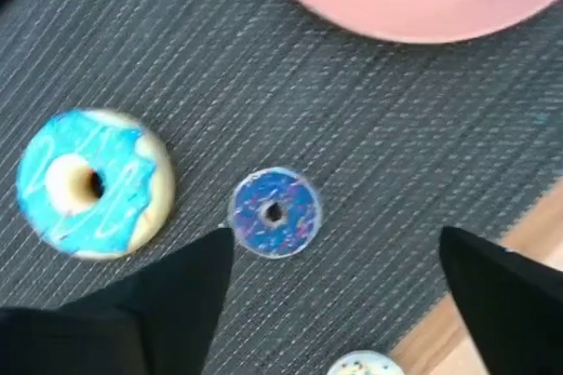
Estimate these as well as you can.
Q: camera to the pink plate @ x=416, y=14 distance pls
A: Somewhere near 180 mm.
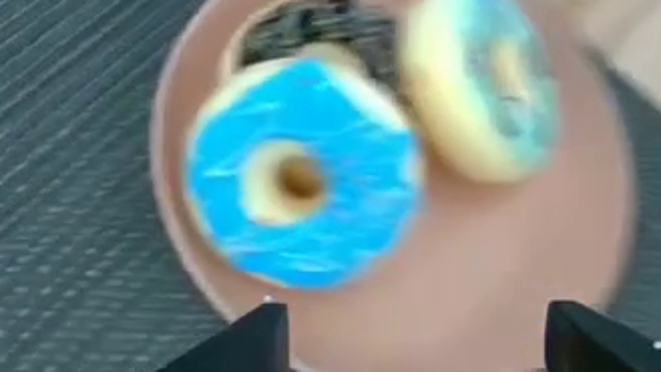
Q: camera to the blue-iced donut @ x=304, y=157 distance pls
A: Somewhere near 212 mm.
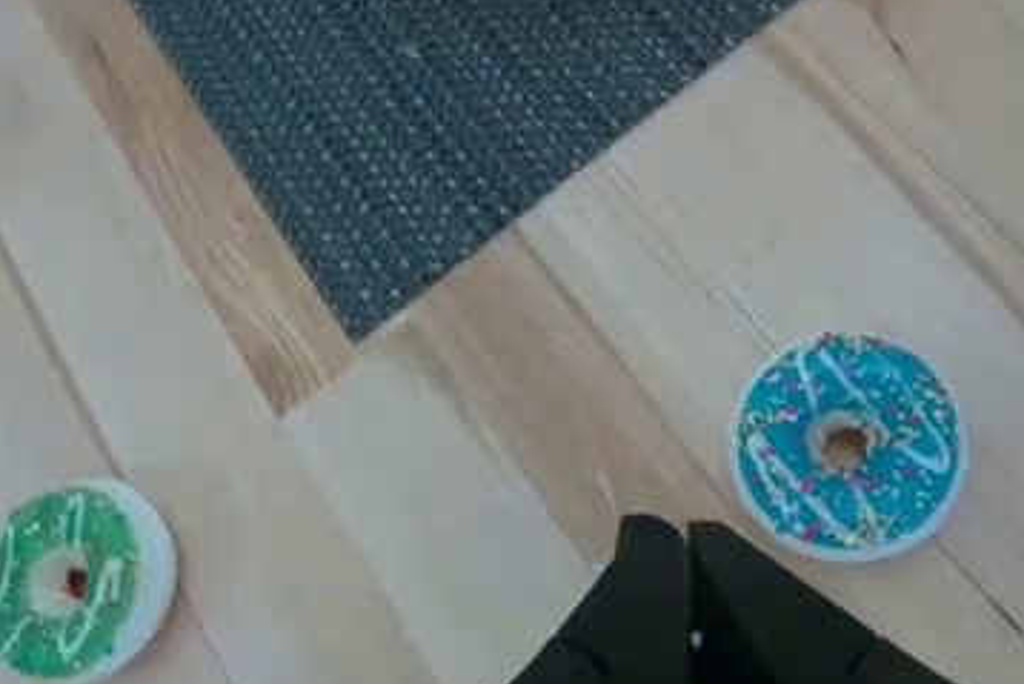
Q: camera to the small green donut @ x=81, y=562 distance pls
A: Somewhere near 225 mm.
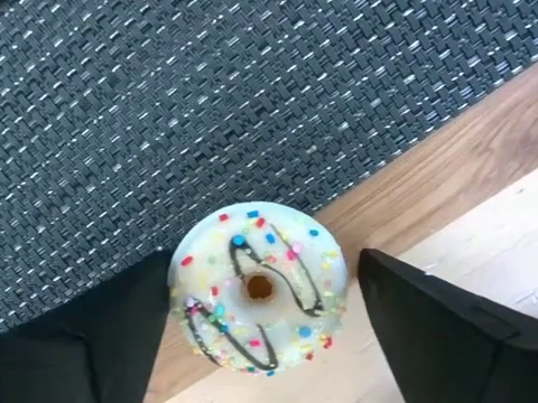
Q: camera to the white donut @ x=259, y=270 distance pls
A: Somewhere near 88 mm.
